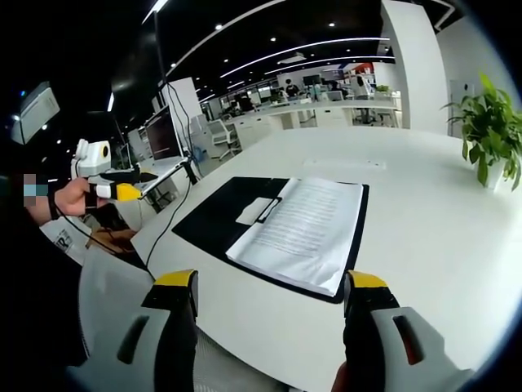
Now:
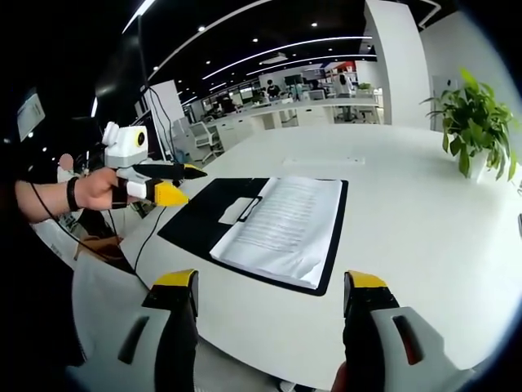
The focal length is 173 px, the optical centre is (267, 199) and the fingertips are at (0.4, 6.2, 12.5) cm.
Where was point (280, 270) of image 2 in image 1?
[299, 276]
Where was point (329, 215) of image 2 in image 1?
[349, 220]
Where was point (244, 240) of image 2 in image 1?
[262, 242]
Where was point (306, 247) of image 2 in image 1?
[326, 253]
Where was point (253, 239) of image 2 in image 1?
[271, 242]
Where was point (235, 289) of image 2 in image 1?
[249, 292]
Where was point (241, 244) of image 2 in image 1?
[259, 246]
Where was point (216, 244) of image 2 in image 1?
[233, 245]
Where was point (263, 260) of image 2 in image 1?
[282, 264]
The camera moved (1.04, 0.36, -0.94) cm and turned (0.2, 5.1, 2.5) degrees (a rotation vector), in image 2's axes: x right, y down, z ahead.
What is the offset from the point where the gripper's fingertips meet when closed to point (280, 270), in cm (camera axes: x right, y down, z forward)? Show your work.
Match in image 1: (299, 276)
Lens distortion: small
Without the rotation = (299, 276) rotated by (-0.2, -5.1, -2.5) degrees = (287, 275)
Disparity in x = 287 - 280 = 7 px, too small to triangulate
Depth by eye ≈ 25.3 cm
Right of the camera ≈ 2.0 cm
Down from the camera ≈ 11.1 cm
From the fingertips = (right, down, depth) - fingertips = (2.0, 11.1, 25.3) - (0.4, 6.2, 12.5) = (1.6, 4.9, 12.8) cm
Is that point where the fingertips would close? no
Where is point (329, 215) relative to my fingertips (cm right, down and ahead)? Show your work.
Match in image 1: (349, 220)
Lens distortion: small
Without the rotation = (349, 220) rotated by (-0.2, -5.1, -2.5) degrees = (332, 217)
Disparity in x = 332 - 329 = 3 px, too small to triangulate
Depth by eye ≈ 33.6 cm
Right of the camera ≈ 12.6 cm
Down from the camera ≈ 3.2 cm
From the fingertips = (right, down, depth) - fingertips = (12.6, 3.2, 33.6) - (0.4, 6.2, 12.5) = (12.2, -3.0, 21.1) cm
Is that point where the fingertips would close? no
